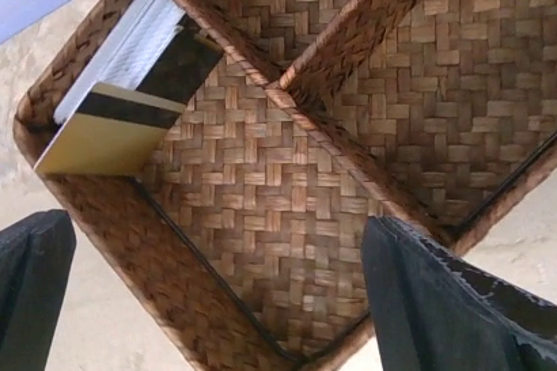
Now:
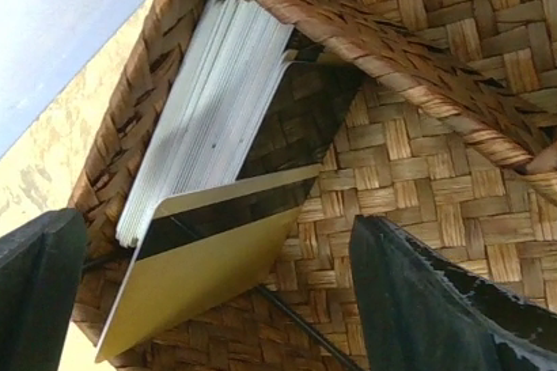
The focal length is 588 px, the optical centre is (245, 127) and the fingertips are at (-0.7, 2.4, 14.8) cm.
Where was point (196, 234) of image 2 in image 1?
[107, 114]
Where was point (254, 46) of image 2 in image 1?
[161, 19]
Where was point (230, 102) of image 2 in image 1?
[140, 48]
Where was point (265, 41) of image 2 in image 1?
[168, 17]
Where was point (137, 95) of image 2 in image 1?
[91, 31]
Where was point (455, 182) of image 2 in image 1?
[257, 126]
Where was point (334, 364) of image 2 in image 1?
[167, 228]
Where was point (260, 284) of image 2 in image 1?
[132, 176]
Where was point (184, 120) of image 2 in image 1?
[113, 52]
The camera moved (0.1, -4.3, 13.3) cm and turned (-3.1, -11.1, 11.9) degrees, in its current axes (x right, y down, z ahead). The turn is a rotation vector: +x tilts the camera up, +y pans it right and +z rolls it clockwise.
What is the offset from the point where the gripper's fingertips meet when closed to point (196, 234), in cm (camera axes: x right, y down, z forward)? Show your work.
Match in image 1: (107, 114)
Lens distortion: small
Corrected for the turn = (107, 114) rotated by (3.1, 11.1, -11.9) degrees = (219, 99)
Shift in y = 99 - 234 = -135 px
Pixels from centre = 99 - 127 = -28 px
Depth = (focal length * move down - pixels from centre * move ahead) / shift = (588 * (-4.3) - (-28) * 13.3) / (-135) = (-2528.4 - (-372.4)) / (-135) = -2156 / (-135) = 16.0 cm
Right of the camera = (x - centre x) * depth / focal length = (196 - 245) * 16.0 / 588 = -1.3 cm
Down from the camera = (y - centre y) * depth / focal length = (234 - 127) * 16.0 / 588 = 2.9 cm
Offset = (right, down, depth) - fingertips = (-1.3, 2.9, 16.0) - (-0.7, 2.4, 14.8) = (-0.6, 0.5, 1.2) cm
Between the fingers? maybe
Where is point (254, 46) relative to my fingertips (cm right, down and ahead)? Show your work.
Match in image 1: (161, 19)
Lens distortion: small
Corrected for the turn = (161, 19) rotated by (3.1, 11.1, -11.9) degrees = (251, -5)
Shift in y = -5 - 46 = -51 px
Pixels from centre = -5 - 127 = -132 px
Depth = (focal length * move down - pixels from centre * move ahead) / shift = (588 * (-4.3) - (-132) * 13.3) / (-51) = (-2528.4 - (-1755.6)) / (-51) = -772.8 / (-51) = 15.2 cm
Right of the camera = (x - centre x) * depth / focal length = (254 - 245) * 15.2 / 588 = 0.2 cm
Down from the camera = (y - centre y) * depth / focal length = (46 - 127) * 15.2 / 588 = -2.1 cm
Offset = (right, down, depth) - fingertips = (0.2, -2.1, 15.2) - (-0.7, 2.4, 14.8) = (0.9, -4.5, 0.4) cm
Between the fingers? no
